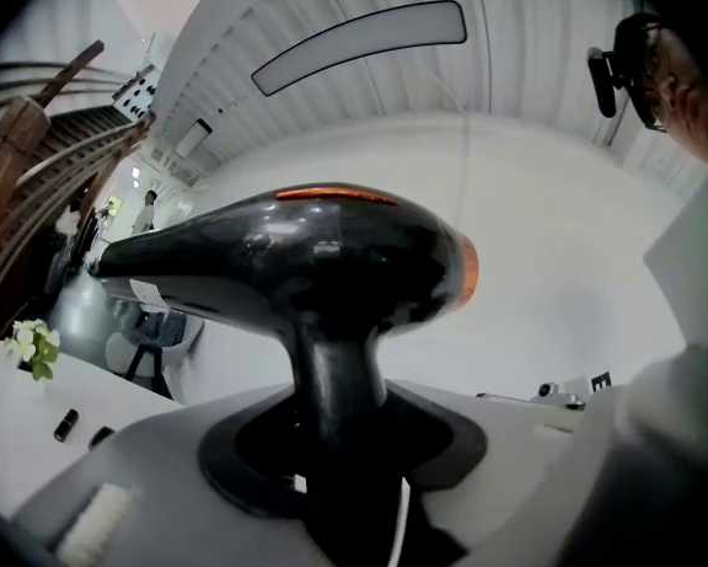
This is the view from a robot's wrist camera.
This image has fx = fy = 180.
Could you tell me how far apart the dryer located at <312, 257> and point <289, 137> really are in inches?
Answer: 85.6 in
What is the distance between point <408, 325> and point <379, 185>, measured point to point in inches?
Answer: 34.8 in
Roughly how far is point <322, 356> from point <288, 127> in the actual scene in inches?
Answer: 85.5 in
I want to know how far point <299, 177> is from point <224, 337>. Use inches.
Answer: 42.6 in
